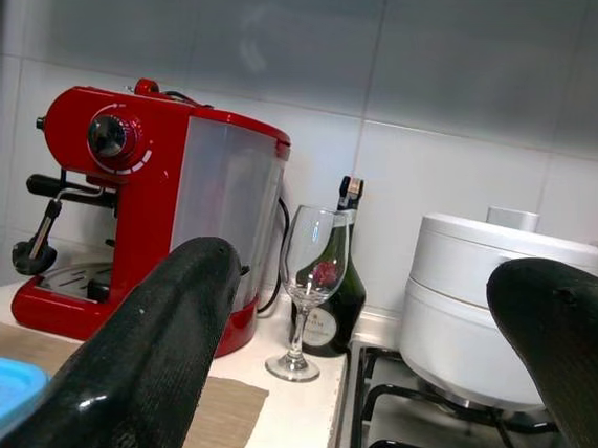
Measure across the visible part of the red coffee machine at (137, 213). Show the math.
Actual size ≈ 25.5 cm
Edges: (52, 197), (270, 239)
Size in the image = √((270 - 52)² + (239 - 197)²) = 222 px
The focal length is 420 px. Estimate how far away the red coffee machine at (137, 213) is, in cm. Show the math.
Distance = focal length × actual size / size in the image = 420 × 25.5 / 222 = 48.2 cm
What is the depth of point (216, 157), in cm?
44.4
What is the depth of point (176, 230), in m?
0.447
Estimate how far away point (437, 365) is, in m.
0.413
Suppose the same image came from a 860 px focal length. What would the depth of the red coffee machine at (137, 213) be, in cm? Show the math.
Distance = focal length × actual size / size in the image = 860 × 25.5 / 222 = 98.8 cm
